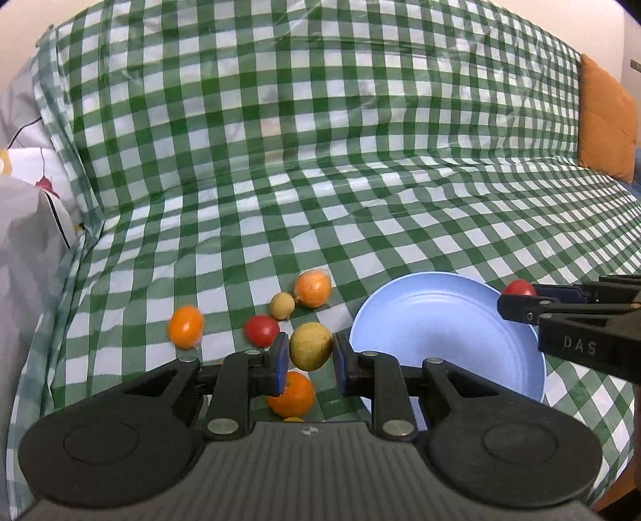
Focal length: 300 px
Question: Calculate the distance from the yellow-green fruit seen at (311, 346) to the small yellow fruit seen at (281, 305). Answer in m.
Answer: About 0.161 metres apart.

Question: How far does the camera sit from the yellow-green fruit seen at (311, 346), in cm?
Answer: 14.2 centimetres, roughly.

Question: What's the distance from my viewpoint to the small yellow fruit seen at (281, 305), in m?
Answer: Looks like 0.300 metres.

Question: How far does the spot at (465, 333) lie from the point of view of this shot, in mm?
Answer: It's roughly 276 millimetres from the lens.

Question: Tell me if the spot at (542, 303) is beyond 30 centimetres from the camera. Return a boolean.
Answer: false

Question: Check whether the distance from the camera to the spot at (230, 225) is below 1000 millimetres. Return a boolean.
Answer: true

